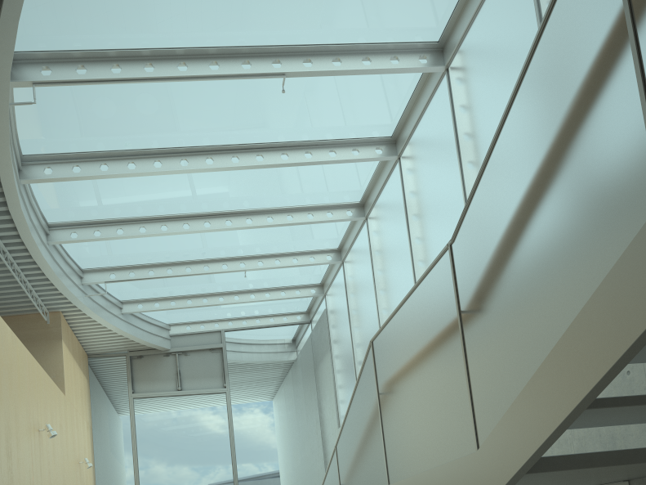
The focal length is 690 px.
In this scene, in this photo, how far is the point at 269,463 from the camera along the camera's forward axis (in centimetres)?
1401

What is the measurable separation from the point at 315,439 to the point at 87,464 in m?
4.88

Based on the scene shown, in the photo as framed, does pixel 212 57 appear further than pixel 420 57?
No

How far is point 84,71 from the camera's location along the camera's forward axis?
7270 mm

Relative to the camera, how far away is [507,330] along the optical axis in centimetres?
280

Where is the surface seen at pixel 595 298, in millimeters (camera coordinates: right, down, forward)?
(847, 169, 2183)

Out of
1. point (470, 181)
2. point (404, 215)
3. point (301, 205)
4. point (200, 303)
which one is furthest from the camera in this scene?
point (200, 303)

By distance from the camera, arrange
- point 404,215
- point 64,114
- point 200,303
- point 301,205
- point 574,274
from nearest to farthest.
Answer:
point 574,274, point 64,114, point 404,215, point 301,205, point 200,303

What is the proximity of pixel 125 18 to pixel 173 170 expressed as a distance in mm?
2196

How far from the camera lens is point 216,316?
48.7 feet

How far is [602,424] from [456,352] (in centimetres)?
75

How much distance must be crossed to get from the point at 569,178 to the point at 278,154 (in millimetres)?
6830

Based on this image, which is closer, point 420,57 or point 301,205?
point 420,57

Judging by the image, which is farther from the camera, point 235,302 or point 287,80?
point 235,302

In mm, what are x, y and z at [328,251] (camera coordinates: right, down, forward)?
(100, 168, 12451)

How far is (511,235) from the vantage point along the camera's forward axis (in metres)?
2.81

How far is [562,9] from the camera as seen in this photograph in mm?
2541

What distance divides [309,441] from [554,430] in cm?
1254

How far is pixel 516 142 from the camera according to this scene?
281 centimetres

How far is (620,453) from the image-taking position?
291 cm

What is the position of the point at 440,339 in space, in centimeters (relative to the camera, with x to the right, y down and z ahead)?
(59, 47, 352)

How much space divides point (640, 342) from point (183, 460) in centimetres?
1301

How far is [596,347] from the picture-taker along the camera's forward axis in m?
2.16
